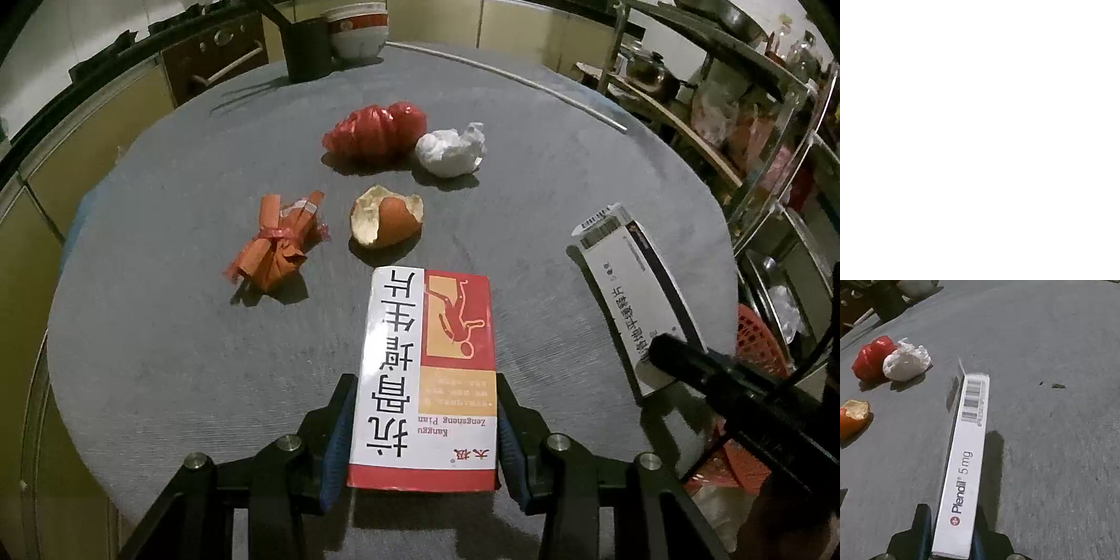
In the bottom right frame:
How wide is the long white box at x=966, y=451 where the fingers would close on it (cm)? Number only. -> 1.5
depth from camera for the long white box at x=966, y=451
Report lengths in cm. Number only. -> 11.3
